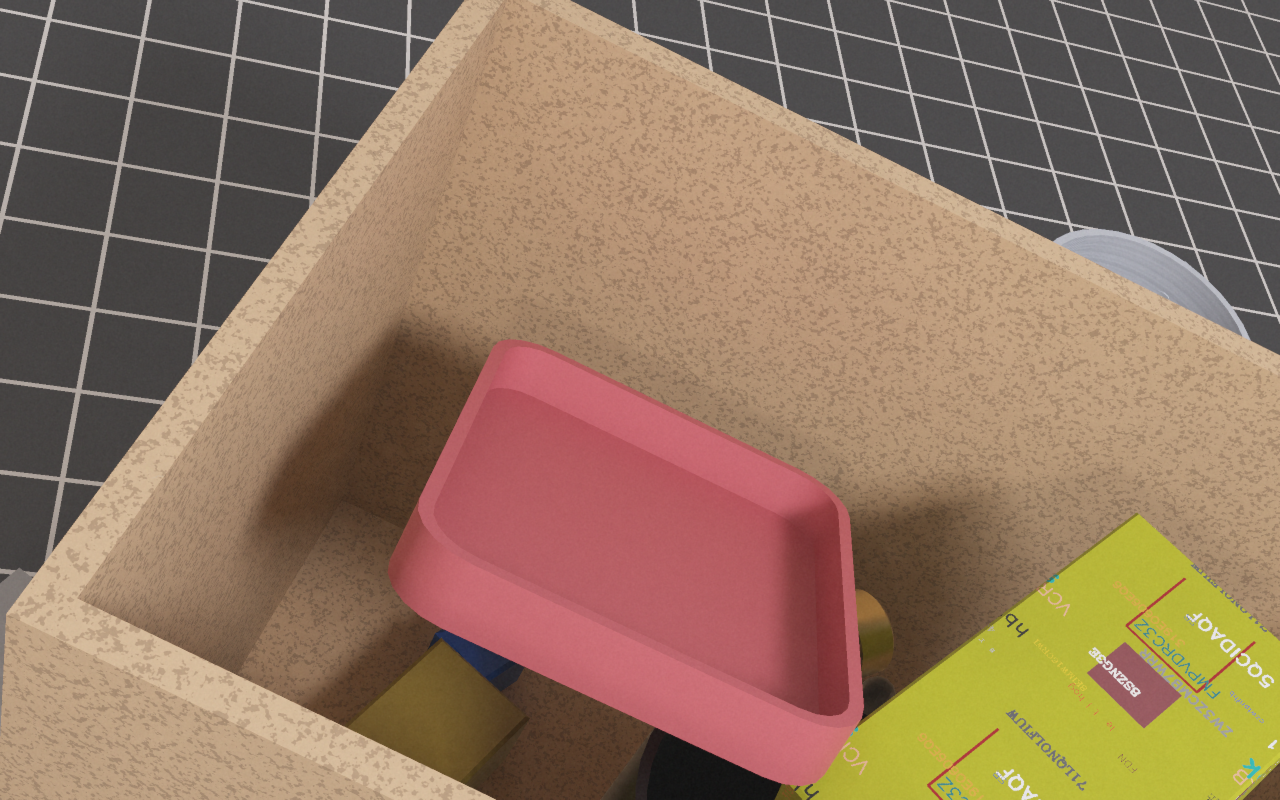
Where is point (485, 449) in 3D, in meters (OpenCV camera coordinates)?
(-0.035, 0.011, 0.367)

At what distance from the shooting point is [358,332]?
39.4cm

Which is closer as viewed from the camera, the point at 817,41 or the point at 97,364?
the point at 97,364

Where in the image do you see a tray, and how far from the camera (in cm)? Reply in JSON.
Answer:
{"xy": [642, 561], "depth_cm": 35.6}

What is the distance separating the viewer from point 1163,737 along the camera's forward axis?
1.112 feet

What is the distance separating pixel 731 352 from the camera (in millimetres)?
429

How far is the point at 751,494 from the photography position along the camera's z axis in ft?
1.340

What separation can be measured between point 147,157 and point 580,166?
262 mm

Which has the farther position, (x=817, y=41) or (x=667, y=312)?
(x=817, y=41)

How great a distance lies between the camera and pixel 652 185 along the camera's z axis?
1.305 feet

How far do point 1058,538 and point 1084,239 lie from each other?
0.194 m

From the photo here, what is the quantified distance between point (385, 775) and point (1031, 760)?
14.8cm

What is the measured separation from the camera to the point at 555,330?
44.4 centimetres

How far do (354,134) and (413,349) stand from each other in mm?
201

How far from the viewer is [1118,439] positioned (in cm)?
40.7

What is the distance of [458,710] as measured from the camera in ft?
1.524

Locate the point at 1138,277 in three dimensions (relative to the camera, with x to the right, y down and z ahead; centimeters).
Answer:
(19.2, -4.7, 61.6)
